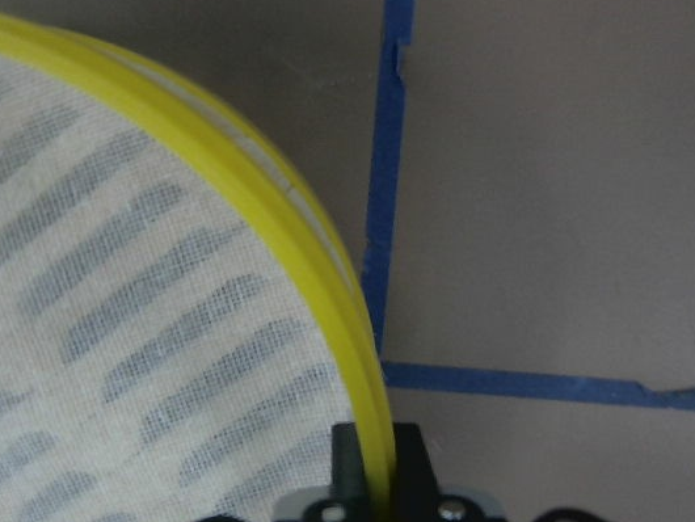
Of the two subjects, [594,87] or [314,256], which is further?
[594,87]

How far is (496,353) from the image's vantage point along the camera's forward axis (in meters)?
0.23

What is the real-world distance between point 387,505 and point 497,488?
122 millimetres

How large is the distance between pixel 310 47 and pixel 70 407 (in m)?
0.14

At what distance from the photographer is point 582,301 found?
0.23m

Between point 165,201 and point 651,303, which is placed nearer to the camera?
point 165,201

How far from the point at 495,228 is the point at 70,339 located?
144 millimetres

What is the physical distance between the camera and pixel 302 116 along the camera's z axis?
212mm

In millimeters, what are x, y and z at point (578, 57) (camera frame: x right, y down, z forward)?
(79, -70, 207)

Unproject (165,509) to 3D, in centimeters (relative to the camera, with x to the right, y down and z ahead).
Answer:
(-5.3, 7.2, 17.8)

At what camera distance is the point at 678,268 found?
223 mm

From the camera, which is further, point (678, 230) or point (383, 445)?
point (678, 230)

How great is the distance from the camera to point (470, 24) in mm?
205

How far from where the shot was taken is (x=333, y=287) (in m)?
0.13

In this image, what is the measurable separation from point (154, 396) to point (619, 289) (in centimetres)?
16.5

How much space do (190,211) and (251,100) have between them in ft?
0.24

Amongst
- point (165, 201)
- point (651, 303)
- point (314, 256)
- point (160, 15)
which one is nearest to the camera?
point (314, 256)

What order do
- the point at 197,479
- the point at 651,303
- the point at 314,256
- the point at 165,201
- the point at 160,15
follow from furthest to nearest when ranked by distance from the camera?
the point at 651,303 > the point at 160,15 > the point at 197,479 > the point at 165,201 > the point at 314,256

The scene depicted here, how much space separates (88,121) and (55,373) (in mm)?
72

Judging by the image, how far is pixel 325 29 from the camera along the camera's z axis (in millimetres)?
206

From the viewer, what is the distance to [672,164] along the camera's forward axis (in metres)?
0.21

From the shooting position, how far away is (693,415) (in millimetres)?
234

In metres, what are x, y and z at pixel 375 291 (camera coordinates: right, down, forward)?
(0.010, 0.011, 0.225)
